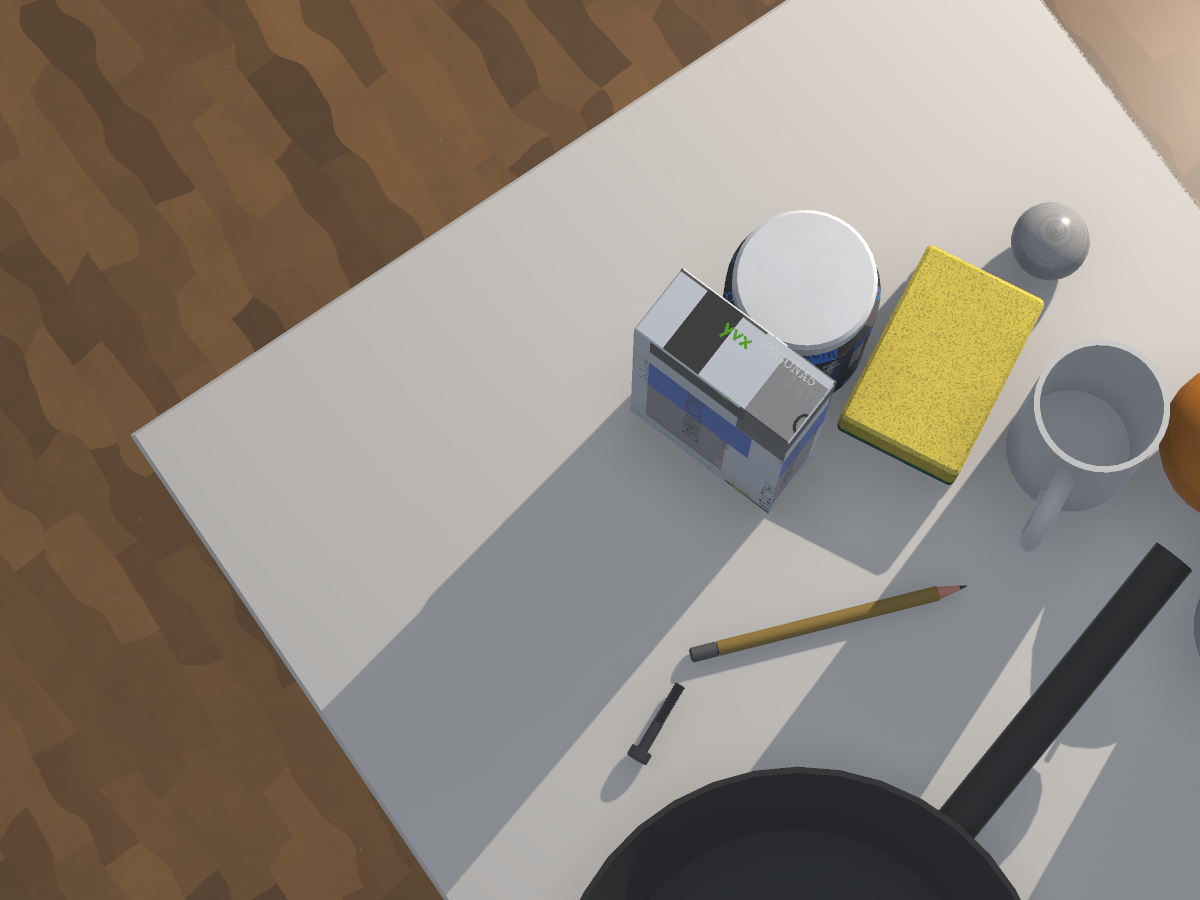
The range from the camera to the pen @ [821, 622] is 1.54 meters.
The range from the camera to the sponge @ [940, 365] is 1.55 meters.
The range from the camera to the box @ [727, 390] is 1.39 meters.
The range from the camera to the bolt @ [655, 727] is 1.53 meters.
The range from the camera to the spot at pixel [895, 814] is 1.50 meters.
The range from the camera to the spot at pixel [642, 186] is 1.59 meters.
